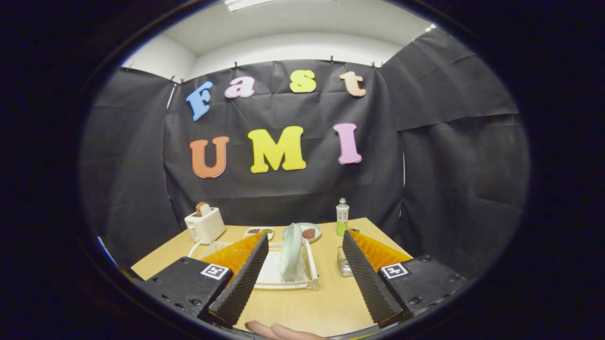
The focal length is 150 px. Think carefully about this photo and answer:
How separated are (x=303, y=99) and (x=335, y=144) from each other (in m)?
0.41

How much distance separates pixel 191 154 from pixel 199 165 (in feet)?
0.38

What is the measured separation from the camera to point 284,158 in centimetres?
91.4

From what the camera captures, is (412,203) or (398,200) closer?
(412,203)

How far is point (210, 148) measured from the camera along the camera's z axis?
845 millimetres

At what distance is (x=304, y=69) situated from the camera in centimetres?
87.6

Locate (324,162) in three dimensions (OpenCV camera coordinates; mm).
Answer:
(108, -83, 935)

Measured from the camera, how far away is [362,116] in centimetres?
91.4

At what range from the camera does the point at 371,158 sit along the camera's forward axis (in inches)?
37.97

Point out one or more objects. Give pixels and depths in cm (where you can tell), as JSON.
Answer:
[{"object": "pale green plate", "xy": [290, 255]}, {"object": "clear dish rack", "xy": [309, 274]}, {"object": "small clear container", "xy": [343, 267]}, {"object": "round green saucer", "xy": [317, 233], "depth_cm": 67.0}, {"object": "wooden table", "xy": [326, 302]}, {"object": "small dish", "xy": [258, 229]}]

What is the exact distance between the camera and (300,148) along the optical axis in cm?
92.1

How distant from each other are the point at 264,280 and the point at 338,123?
3.339ft

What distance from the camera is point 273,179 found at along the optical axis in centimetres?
91.3

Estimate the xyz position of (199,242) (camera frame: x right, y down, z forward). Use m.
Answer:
(-0.511, 0.374, 0.510)

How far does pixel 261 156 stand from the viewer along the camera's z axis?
893 millimetres

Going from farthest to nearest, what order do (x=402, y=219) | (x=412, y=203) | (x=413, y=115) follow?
(x=402, y=219), (x=412, y=203), (x=413, y=115)

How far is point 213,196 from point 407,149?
4.453 ft

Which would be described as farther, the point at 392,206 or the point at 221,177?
the point at 392,206
